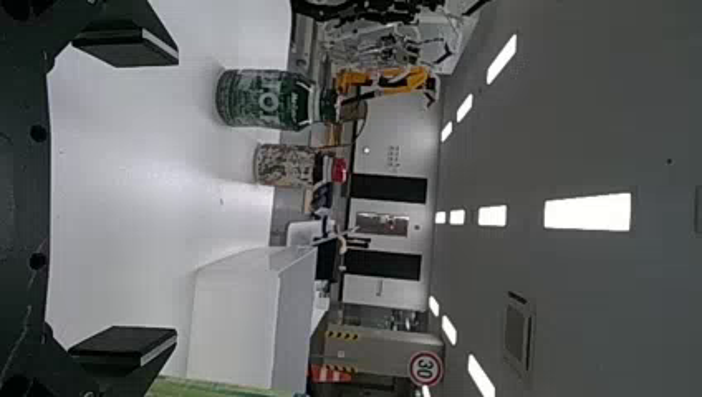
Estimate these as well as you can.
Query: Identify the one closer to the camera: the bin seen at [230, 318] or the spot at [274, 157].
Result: The bin seen at [230, 318]
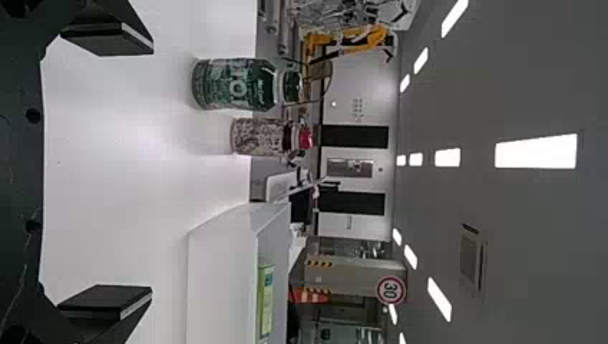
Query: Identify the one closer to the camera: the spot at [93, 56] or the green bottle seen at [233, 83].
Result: The spot at [93, 56]
